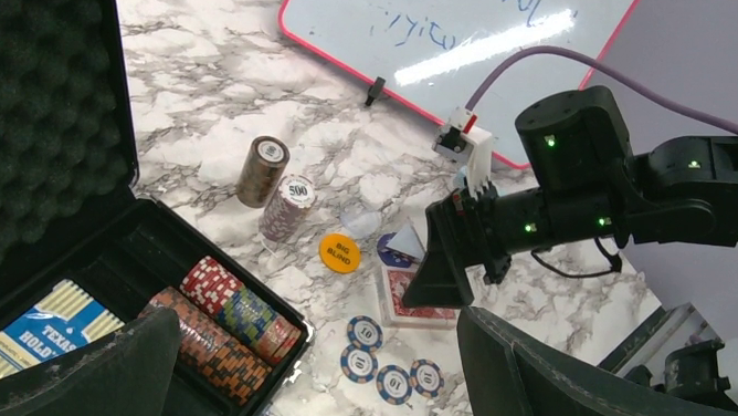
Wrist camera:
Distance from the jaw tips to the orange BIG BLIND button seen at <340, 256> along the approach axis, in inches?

10.2 in

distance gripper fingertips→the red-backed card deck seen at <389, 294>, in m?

0.386 m

